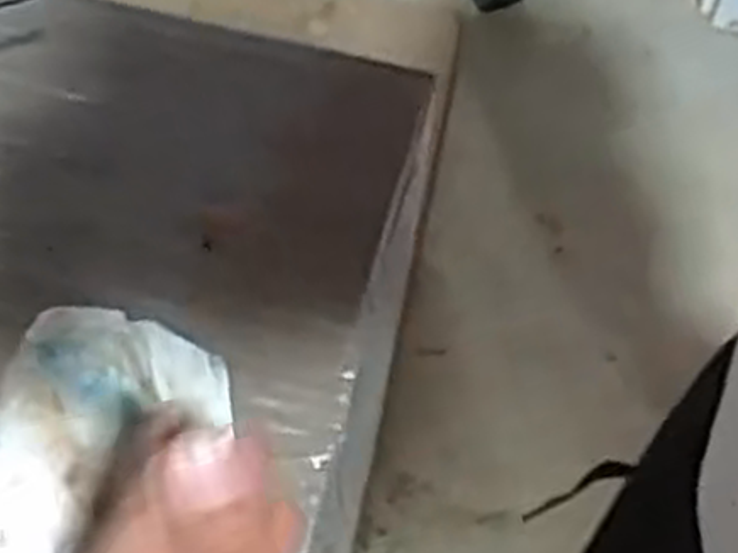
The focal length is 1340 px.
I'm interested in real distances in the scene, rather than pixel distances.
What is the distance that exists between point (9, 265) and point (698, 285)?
108.8cm

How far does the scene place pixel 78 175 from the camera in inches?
26.36

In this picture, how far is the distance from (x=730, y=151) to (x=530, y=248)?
0.284 m

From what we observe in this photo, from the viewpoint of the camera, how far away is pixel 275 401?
61.7 cm

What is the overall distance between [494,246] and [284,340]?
97.1cm

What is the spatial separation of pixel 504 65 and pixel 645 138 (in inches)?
7.60

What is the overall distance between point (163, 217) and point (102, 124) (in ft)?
0.232

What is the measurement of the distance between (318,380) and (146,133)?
0.163 meters

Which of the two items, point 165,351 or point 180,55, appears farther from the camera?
point 180,55

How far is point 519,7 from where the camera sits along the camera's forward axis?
1.767m

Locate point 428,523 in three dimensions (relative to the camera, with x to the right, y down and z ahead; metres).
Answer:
(0.063, 0.261, 1.408)

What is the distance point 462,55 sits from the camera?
170.6cm

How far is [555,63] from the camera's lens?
5.653ft

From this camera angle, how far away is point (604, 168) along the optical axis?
5.437 feet

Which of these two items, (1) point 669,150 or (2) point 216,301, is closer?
(2) point 216,301

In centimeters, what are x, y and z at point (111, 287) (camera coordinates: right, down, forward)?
(-12.3, 0.5, 63.3)

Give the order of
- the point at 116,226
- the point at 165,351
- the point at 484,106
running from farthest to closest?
the point at 484,106, the point at 116,226, the point at 165,351

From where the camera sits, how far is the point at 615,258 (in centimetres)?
159.6

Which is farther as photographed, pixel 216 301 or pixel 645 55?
pixel 645 55

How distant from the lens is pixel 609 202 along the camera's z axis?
1.636 meters

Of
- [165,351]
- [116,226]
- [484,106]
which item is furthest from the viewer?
[484,106]

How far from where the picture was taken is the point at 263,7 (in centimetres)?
170.9

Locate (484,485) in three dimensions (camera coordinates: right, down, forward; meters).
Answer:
(0.123, 0.225, 1.438)
